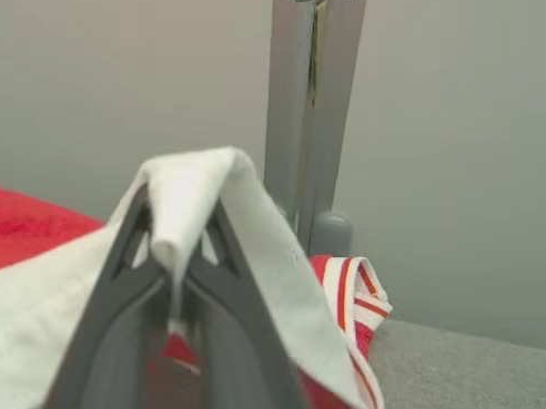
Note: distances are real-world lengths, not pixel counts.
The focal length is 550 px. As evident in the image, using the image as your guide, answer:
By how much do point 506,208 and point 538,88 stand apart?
0.411 feet

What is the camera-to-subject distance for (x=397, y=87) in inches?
20.41

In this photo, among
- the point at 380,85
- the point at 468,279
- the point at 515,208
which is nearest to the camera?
the point at 380,85

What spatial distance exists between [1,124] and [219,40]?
0.966ft

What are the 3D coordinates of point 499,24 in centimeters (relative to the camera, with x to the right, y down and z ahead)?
(18.2, -14.7, 47.6)

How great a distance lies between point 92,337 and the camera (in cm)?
6.8

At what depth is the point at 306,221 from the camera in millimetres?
622

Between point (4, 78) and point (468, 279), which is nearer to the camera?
point (4, 78)

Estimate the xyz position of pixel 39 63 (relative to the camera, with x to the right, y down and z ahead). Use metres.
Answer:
(-0.250, -0.152, 0.549)

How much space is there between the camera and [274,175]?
0.592 m

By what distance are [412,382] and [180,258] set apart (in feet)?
0.842

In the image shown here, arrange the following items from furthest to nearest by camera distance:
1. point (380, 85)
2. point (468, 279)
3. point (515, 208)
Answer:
point (468, 279)
point (515, 208)
point (380, 85)

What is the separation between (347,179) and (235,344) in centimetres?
52.2

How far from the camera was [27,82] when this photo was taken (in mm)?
564

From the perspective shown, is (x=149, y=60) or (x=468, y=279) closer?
(x=149, y=60)

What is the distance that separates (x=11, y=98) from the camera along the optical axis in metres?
0.579

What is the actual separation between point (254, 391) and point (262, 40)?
0.473 metres

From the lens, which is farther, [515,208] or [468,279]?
[468,279]

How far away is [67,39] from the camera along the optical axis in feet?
1.729

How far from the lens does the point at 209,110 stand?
1.820ft

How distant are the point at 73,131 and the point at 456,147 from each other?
39.4cm

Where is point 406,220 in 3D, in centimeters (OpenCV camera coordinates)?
(13.2, 1.4, 60.0)

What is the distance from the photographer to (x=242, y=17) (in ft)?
1.620
